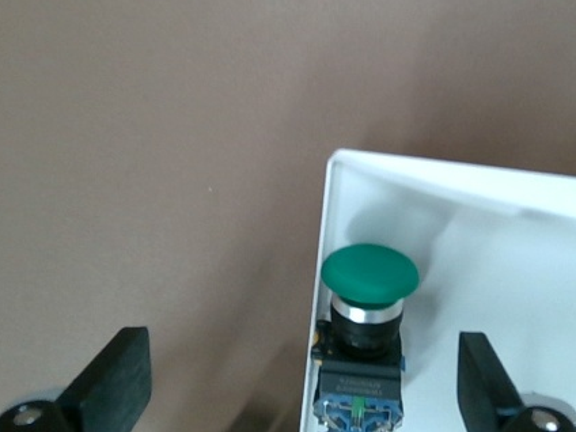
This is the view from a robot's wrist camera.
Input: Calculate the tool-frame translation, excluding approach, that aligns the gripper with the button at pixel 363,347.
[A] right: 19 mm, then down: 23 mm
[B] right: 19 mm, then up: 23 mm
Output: [A] right: 19 mm, then down: 23 mm
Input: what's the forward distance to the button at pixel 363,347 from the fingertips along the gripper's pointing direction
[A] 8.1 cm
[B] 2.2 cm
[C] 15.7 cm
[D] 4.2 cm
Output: [D] 4.2 cm
